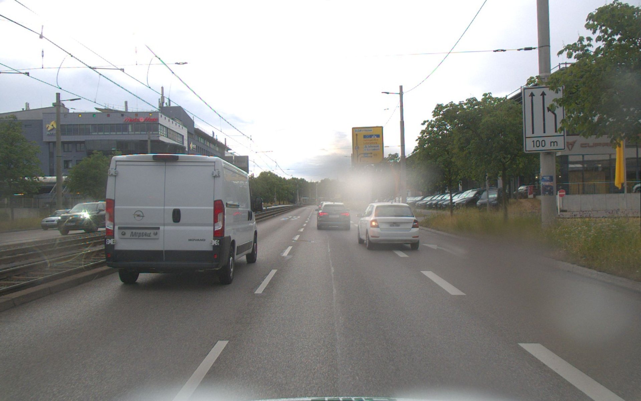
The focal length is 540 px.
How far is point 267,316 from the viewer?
7.14m

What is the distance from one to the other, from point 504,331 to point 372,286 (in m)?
3.49

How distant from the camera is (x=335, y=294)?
889 cm

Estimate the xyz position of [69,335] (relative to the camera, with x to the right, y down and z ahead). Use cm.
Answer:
(-288, 148, 605)

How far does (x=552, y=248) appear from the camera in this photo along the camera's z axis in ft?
46.0

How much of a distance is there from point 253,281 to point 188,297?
1897 mm

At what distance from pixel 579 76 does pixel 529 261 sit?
4.52 m

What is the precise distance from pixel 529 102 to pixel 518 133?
1.17 m

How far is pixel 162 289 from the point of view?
361 inches

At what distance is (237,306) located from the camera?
308 inches

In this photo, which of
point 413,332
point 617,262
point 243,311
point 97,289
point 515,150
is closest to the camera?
point 413,332

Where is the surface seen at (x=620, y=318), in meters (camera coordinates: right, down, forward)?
(3.87, 1.52, 7.09)

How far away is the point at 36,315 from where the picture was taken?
7104 millimetres

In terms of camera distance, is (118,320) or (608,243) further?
(608,243)

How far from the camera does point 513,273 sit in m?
11.5

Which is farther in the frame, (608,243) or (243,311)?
(608,243)

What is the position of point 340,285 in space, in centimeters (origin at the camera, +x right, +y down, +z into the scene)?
(26, 153, 978)

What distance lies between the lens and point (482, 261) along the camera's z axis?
1371cm

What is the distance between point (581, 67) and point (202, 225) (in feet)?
27.4

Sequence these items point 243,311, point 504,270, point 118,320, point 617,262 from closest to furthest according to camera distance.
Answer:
point 118,320 → point 243,311 → point 617,262 → point 504,270

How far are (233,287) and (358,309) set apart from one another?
6.81ft

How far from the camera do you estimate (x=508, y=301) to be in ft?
27.0

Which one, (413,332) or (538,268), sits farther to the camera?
(538,268)
